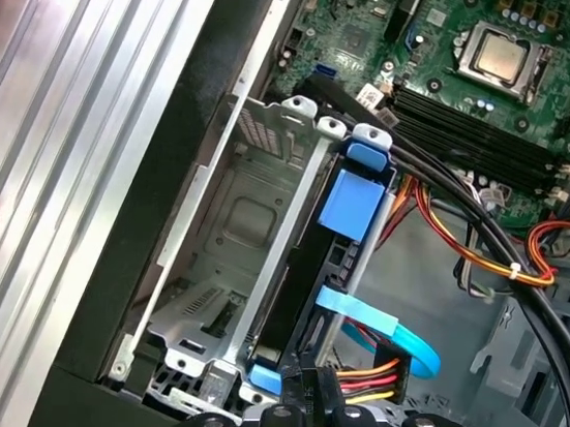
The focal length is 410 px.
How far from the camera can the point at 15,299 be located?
1.105ft

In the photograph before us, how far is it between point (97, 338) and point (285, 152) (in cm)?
16.8

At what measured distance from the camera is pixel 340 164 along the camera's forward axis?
179 mm

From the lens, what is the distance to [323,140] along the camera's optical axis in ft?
0.591

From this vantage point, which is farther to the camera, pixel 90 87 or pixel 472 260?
pixel 90 87

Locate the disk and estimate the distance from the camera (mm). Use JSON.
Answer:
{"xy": [309, 278], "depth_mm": 181}

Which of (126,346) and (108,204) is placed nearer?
(126,346)

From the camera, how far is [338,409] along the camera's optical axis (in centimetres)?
11.2

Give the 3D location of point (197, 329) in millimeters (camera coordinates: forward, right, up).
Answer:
(211, -45, -60)

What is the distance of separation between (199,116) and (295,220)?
6.0 centimetres

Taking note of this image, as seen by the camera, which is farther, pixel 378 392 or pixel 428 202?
pixel 428 202

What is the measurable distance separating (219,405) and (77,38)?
1.048 feet

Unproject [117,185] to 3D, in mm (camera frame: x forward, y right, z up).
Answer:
(336, -138, 23)

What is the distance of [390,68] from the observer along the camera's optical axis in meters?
0.316

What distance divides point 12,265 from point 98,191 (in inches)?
3.75

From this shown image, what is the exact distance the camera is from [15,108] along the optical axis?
0.339 m

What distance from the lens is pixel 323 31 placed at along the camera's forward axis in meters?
0.319

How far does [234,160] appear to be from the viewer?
33.3cm
